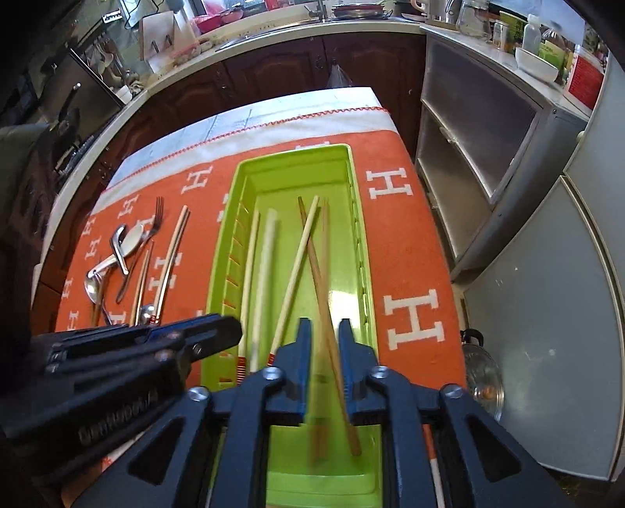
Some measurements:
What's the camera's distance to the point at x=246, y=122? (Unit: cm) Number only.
36.4
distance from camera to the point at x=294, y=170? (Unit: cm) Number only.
23.9
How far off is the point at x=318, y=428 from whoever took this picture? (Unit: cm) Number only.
15.1
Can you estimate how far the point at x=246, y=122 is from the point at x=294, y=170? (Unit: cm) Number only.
23.3
